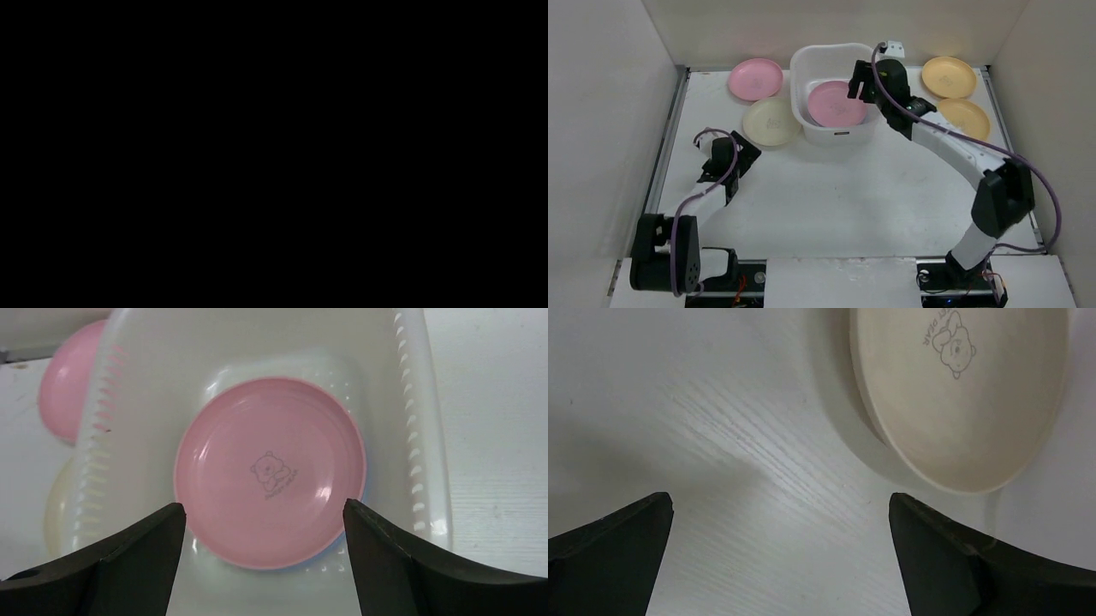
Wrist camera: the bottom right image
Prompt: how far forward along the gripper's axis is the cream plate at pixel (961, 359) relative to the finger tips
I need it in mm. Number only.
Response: 130

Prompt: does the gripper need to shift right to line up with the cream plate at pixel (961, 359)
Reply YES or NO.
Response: YES

